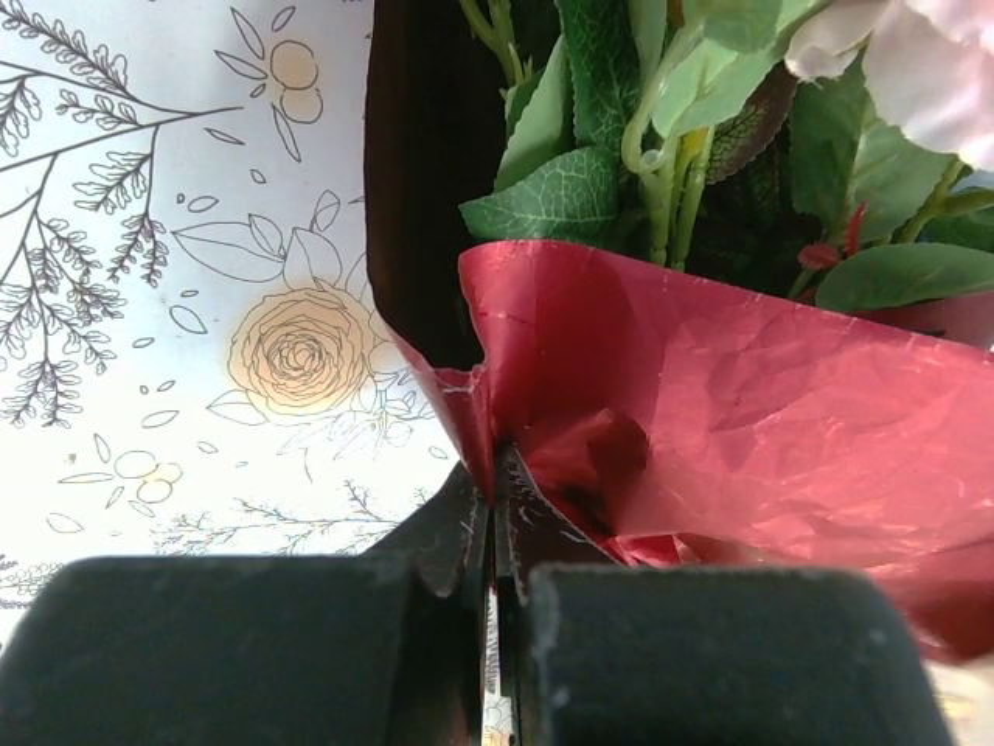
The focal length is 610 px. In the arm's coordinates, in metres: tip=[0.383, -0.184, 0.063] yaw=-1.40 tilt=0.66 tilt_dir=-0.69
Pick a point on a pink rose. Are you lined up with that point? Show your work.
Pink rose: pixel (929, 47)
Where the gripper would land if it went straight down: (412, 379)
Offset right in the image: about 0.044 m
Offset up in the image: about 0.090 m
Image right, in the arm's axes = (cos(yaw), sin(yaw)) = (cos(-1.40), sin(-1.40)) = (0.170, -0.985)
Image up, in the arm's axes = (-sin(yaw), cos(yaw)) = (0.985, 0.170)
Move = offset right * image right + offset up * image up = 0.044 * (0.170, -0.985) + 0.090 * (0.985, 0.170) = (0.096, -0.028) m
New position = tip + move = (0.383, -0.184) + (0.096, -0.028) = (0.479, -0.212) m
Distance to move = sqrt(0.096^2 + (-0.028)^2) = 0.100 m
Lined up (within 0.02 m)? 0.100 >= 0.02, so no
